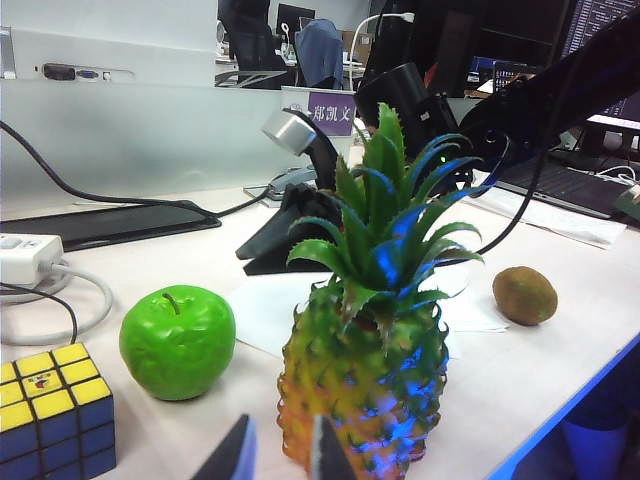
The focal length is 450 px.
Camera distance of the pineapple near 366,384? -> About 23.9 cm
What is the lateral distance, with direction, from the gripper tips to the pineapple near 366,384? -> Right: 2.8 cm
